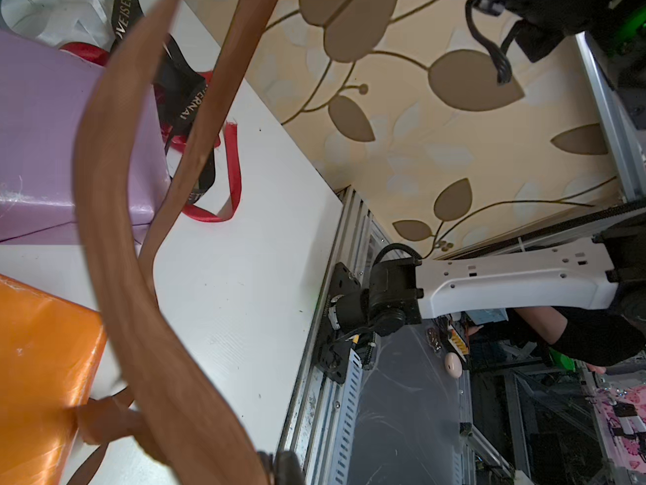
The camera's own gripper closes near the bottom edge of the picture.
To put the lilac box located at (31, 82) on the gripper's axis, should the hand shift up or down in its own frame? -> Up
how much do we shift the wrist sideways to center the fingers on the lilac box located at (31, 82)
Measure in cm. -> Left 18.0 cm
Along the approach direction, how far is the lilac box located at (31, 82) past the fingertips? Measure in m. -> ~0.218 m
